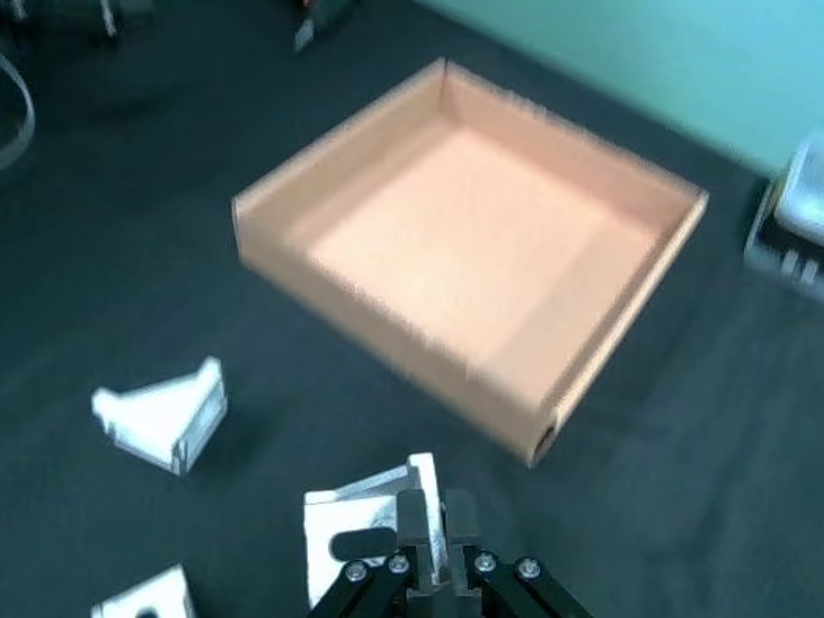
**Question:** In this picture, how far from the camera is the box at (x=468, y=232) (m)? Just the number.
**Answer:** 0.390

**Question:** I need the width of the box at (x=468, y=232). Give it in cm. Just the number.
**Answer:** 20.4

